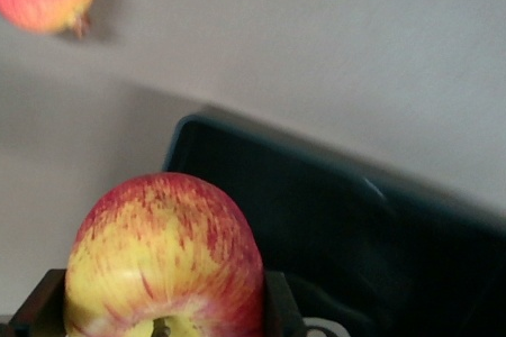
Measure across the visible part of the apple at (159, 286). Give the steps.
True size ~ 6.5 cm
Endpoints: (66, 285), (264, 289)
Apparent size = sqrt((264 - 66)**2 + (289 - 285)**2) = 198 px
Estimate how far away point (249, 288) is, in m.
0.14
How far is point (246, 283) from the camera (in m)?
0.14
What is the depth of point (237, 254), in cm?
14.1
